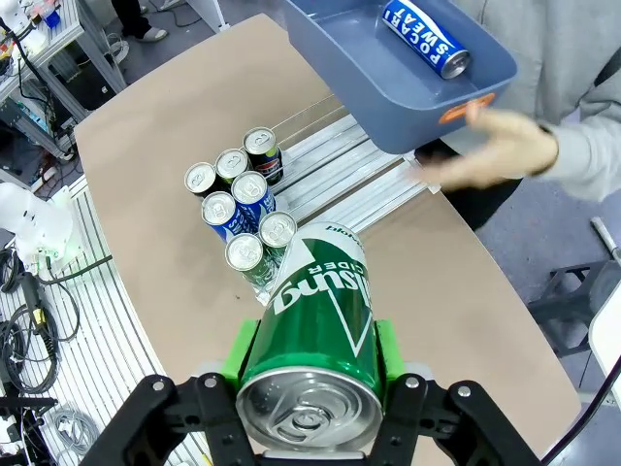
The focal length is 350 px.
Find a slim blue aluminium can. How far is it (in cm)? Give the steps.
Pixel: (223, 216)
Endpoints: (210, 225), (239, 207)
Span in the image = √((239 - 210)² + (225 - 207)²) = 34 px
Physical span ≈ 4.8 cm
Distance = focal length × physical span / span in the image = 350 × 4.8 / 34 = 49.4 cm
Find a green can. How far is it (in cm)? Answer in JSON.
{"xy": [309, 395], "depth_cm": 9.6}
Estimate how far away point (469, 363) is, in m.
0.519
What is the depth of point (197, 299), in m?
0.588
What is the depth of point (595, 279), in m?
0.991
